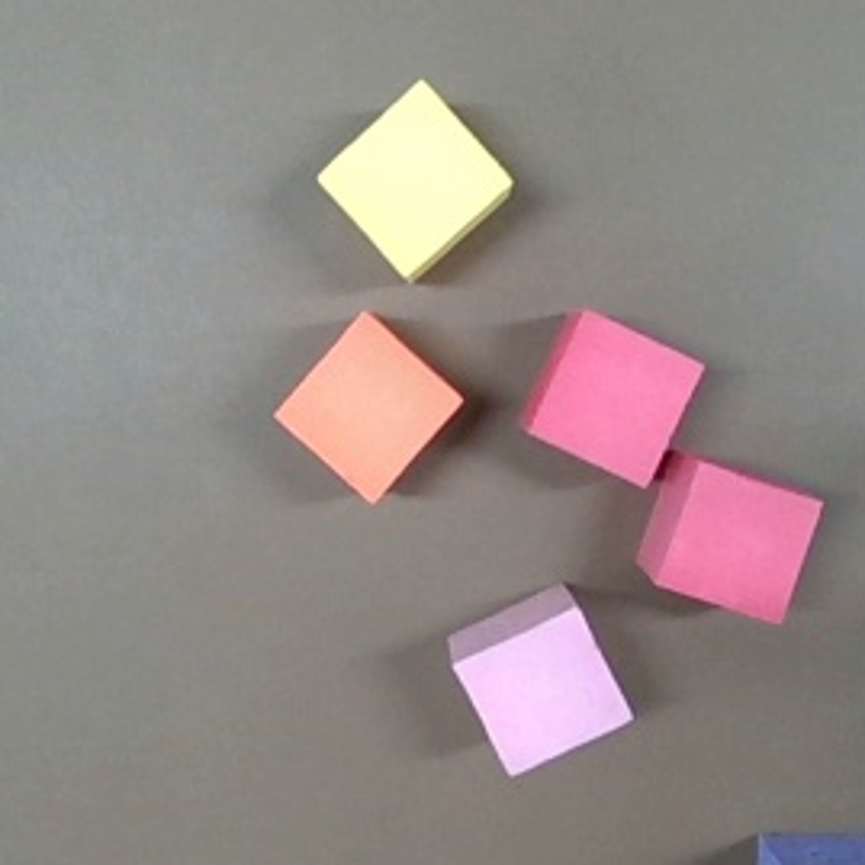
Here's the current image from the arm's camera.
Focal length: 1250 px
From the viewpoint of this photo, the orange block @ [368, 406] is 553 mm away.
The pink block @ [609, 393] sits 552 mm from the camera.
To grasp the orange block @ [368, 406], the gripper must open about 58 mm.
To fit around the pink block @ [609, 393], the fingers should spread 64 mm.
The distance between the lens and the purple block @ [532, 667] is 564 mm.
